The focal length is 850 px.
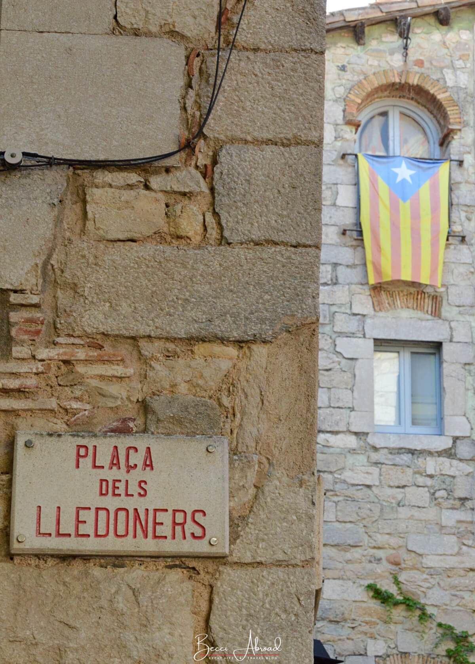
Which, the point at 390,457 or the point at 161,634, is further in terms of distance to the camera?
the point at 390,457

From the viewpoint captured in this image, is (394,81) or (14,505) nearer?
(14,505)

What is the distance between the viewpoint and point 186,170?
248 cm

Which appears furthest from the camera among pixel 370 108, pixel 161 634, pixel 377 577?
pixel 370 108

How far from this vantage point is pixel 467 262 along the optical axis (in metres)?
9.30

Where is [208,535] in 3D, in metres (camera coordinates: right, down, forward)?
(-0.08, 0.53, 2.20)

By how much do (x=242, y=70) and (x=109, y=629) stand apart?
63.5 inches

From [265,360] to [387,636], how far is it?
22.2 ft

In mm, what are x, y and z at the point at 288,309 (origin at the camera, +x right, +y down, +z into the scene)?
(143, -62, 2373)

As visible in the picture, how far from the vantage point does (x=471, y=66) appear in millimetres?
9930

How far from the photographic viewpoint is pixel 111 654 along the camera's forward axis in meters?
2.13

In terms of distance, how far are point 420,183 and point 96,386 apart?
25.3 ft

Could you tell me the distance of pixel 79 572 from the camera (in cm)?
219

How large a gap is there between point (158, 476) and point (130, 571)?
252 millimetres

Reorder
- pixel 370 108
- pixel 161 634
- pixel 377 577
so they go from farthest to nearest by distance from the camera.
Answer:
pixel 370 108 → pixel 377 577 → pixel 161 634

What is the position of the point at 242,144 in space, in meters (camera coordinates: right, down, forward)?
(0.01, -0.55, 2.49)

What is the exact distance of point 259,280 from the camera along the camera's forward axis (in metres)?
2.39

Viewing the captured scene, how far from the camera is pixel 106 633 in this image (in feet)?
7.04

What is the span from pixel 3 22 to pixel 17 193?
21.4 inches

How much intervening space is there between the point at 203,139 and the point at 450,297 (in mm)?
7088

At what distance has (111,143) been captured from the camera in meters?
2.46

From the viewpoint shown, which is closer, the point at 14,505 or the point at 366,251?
the point at 14,505

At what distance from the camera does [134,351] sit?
2.35 metres
